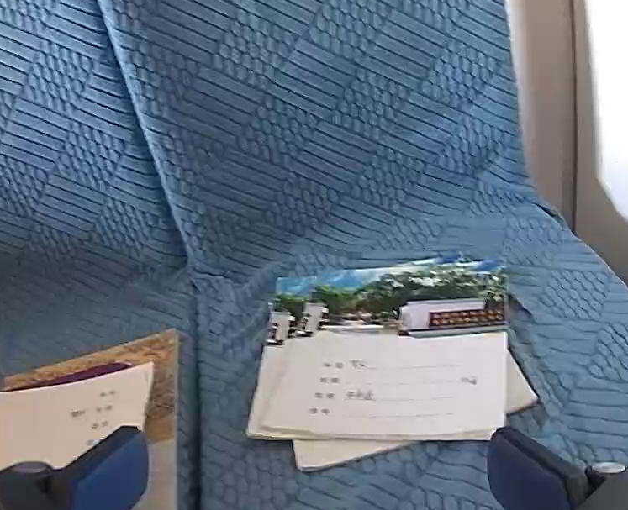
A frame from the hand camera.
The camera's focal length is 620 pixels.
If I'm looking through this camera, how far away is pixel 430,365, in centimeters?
That's 45.6cm.

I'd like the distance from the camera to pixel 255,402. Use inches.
Its depth is about 18.1in.

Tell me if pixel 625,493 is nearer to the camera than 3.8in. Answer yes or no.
yes

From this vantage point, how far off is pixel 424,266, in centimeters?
The depth is 55.1cm.

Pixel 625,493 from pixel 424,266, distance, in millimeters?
I get 478mm.

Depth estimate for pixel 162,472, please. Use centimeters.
That's 41.8cm.

